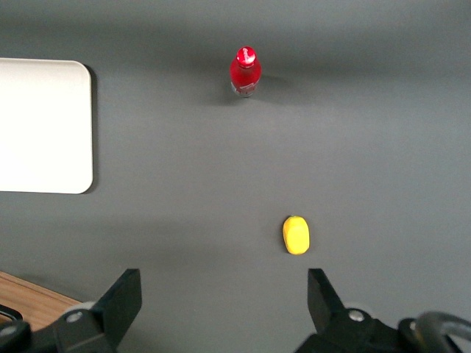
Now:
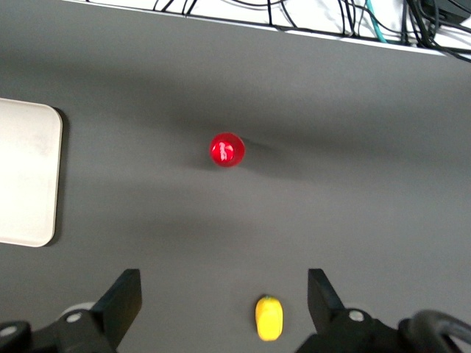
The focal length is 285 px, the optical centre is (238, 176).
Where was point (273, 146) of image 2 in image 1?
[283, 77]
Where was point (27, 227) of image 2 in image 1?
[68, 177]
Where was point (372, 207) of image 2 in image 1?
[379, 124]
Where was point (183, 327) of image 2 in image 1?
[218, 255]
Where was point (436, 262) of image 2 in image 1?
[441, 169]
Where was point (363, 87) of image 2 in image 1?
[359, 14]
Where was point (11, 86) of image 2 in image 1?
[41, 48]
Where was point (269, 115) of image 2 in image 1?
[277, 49]
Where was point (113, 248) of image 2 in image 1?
[148, 188]
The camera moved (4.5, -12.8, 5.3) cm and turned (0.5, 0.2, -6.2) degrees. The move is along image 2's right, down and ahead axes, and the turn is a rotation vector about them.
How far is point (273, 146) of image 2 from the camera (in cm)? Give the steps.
Match in image 1: (283, 77)
Lens distortion: small
With the camera's turn undone = (283, 77) rotated by (-0.5, -0.2, 6.2) degrees = (292, 85)
Disparity in y = 85 − 146 = -61 px
Pixels from centre = 85 − 176 = -91 px
Depth = (focal length × move down − pixels from centre × move ahead) / disparity = (285 × (-12.8) − (-91) × 5.3) / (-61) = (-3648 − (-482.3)) / (-61) = -3165.7 / (-61) = 51.9 cm
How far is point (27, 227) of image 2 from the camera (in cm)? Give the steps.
Match in image 1: (68, 177)
Lens distortion: small
With the camera's turn undone = (68, 177) rotated by (-0.5, -0.2, 6.2) degrees = (67, 161)
Disparity in y = 161 − 227 = -66 px
Pixels from centre = 161 − 176 = -15 px
Depth = (focal length × move down − pixels from centre × move ahead) / disparity = (285 × (-12.8) − (-15) × 5.3) / (-66) = (-3648 − (-79.5)) / (-66) = -3568.5 / (-66) = 54.1 cm
